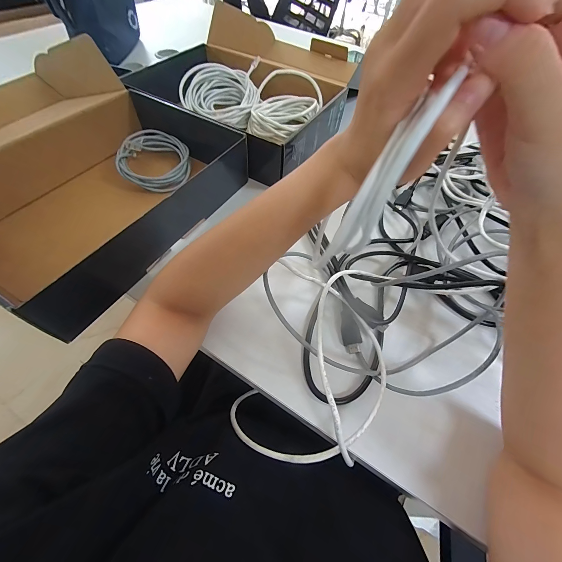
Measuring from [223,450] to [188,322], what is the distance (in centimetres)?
11.3

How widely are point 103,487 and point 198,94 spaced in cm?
62.7

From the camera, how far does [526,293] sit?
180 mm

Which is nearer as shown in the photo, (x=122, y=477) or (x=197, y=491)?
(x=122, y=477)

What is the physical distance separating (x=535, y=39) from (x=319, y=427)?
288 mm

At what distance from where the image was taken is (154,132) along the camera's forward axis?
17.93 inches

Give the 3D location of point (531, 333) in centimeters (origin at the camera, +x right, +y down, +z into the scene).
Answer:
(17.1, 3.5, 18.4)

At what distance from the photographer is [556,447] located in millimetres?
185

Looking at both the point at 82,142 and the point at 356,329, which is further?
the point at 82,142

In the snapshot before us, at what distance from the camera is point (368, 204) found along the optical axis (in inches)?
5.65

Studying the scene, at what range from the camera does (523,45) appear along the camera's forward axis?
0.107m

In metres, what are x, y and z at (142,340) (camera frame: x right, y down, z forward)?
(-0.115, 0.050, 0.225)

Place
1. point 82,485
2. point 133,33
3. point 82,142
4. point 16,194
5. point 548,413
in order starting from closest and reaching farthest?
1. point 82,485
2. point 548,413
3. point 16,194
4. point 82,142
5. point 133,33

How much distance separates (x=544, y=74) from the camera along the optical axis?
11.0 centimetres

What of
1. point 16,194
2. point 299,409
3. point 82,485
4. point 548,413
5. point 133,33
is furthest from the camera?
point 133,33

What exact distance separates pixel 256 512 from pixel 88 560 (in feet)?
0.334

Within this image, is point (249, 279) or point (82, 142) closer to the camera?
point (249, 279)

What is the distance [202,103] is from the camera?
534 mm

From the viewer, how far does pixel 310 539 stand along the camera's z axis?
192mm

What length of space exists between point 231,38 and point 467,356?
0.776m

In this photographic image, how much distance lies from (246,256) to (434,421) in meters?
0.241

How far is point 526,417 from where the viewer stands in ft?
0.656

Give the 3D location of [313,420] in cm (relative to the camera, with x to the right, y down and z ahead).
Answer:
(3.2, 13.6, 26.3)
